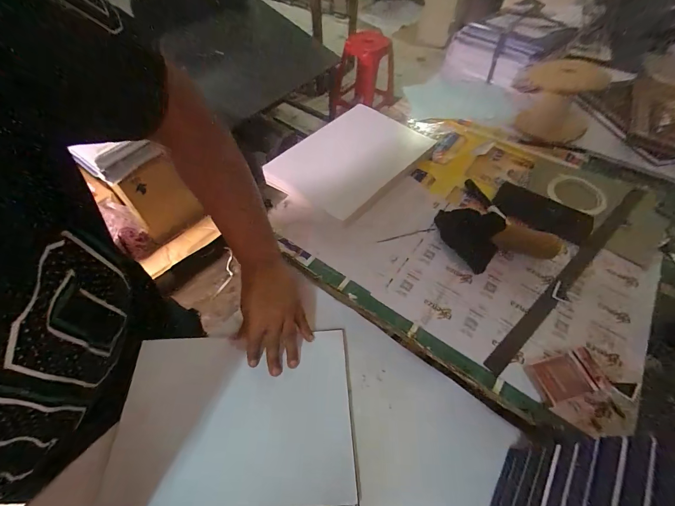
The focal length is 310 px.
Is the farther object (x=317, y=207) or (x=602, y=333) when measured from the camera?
(x=317, y=207)

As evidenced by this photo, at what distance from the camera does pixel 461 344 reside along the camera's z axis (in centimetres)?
42.5

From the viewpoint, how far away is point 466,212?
533 millimetres

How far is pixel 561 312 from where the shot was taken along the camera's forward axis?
45.7cm

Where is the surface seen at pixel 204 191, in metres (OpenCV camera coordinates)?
(-0.170, -0.079, 0.389)

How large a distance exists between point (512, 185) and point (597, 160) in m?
0.218

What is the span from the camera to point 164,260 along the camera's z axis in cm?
131.0

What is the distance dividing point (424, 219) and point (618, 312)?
1.021 feet

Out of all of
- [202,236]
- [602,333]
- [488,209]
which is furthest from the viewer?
[202,236]

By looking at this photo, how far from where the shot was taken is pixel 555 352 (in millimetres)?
415

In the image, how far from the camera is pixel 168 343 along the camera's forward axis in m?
0.447

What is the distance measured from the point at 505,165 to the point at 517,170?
0.025 metres

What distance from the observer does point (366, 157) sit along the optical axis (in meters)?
0.617

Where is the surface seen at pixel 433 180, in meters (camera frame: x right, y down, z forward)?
(0.191, -0.145, 0.617)

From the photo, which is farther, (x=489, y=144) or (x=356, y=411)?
(x=489, y=144)

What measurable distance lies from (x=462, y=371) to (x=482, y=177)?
0.394m

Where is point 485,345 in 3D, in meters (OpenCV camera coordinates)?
(0.204, 0.127, 0.426)

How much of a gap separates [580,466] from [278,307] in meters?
0.354

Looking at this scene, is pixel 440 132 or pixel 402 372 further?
pixel 440 132

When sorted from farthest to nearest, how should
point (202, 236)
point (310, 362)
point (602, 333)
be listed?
point (202, 236)
point (310, 362)
point (602, 333)

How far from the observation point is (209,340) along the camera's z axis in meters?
0.454

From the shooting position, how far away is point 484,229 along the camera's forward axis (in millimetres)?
511

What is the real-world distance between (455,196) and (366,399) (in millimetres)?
402
